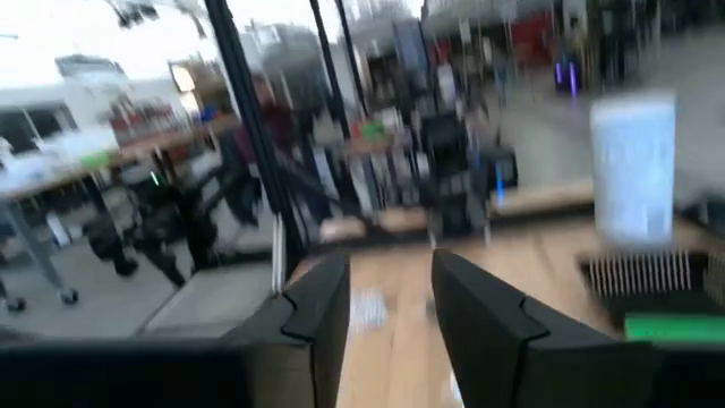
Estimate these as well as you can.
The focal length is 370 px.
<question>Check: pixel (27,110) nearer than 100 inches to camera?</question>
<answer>Nope.</answer>
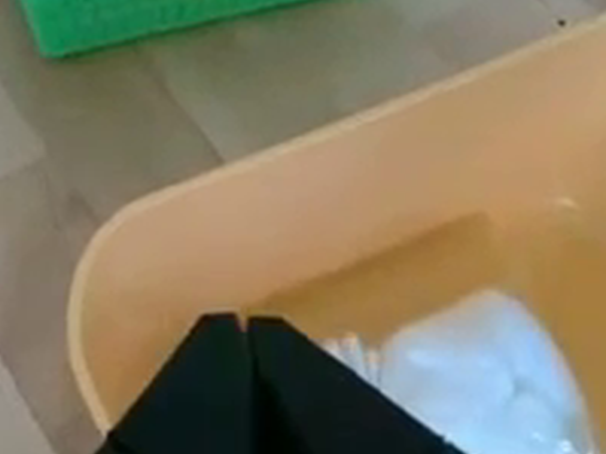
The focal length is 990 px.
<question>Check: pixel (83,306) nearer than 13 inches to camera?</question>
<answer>Yep.</answer>
